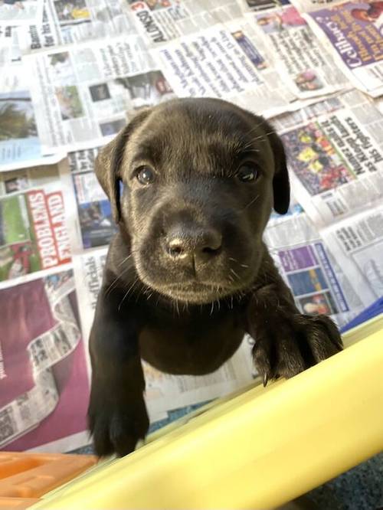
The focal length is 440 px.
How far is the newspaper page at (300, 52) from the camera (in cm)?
51.6
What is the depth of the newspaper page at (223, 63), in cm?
50.8
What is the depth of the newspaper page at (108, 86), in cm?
49.4
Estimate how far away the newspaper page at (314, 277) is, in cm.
41.0
